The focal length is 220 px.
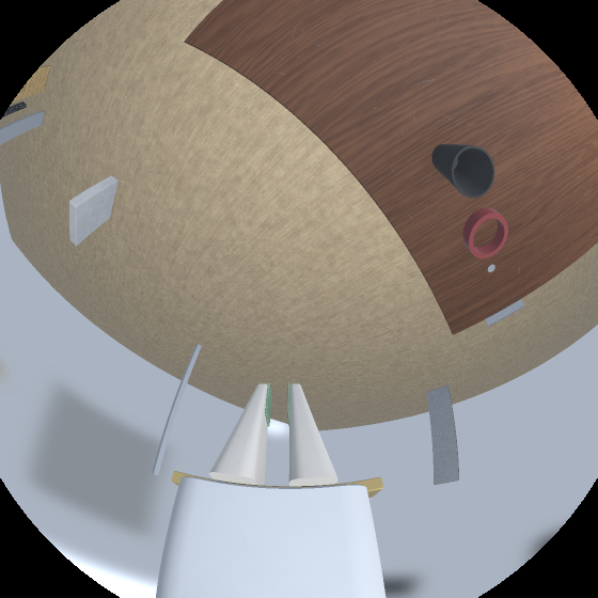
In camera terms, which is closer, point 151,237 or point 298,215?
point 298,215

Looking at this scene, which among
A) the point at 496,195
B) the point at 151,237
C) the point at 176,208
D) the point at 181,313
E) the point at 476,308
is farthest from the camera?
the point at 181,313

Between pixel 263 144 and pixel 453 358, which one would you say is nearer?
pixel 263 144

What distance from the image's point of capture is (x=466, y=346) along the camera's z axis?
179.3cm

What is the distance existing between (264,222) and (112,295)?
2.191m

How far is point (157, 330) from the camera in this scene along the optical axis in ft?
7.487

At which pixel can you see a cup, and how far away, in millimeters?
(466, 169), 204 millimeters

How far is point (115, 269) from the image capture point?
1.589 meters

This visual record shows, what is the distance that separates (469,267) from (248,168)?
1038mm

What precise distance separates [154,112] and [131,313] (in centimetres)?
226.0

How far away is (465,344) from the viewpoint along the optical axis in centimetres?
176.8

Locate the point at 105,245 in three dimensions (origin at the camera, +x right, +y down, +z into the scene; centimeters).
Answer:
(-176.9, -49.2, 137.4)

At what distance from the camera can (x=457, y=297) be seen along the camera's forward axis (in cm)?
40.7

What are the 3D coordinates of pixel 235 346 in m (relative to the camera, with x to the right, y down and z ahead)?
(-0.681, 0.509, 2.217)

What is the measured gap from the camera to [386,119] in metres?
0.204

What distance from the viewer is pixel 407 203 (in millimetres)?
290

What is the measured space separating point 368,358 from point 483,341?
4.350ft

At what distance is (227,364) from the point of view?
8.544ft
